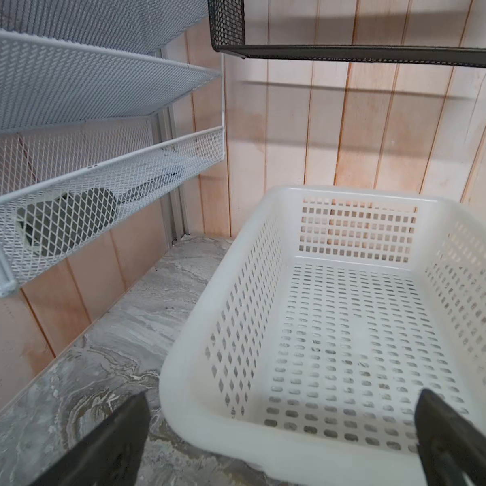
the white basket at (367,297) left-right relation to gripper = right
gripper advance to level with the white basket at (367,297) = 22.4 centimeters
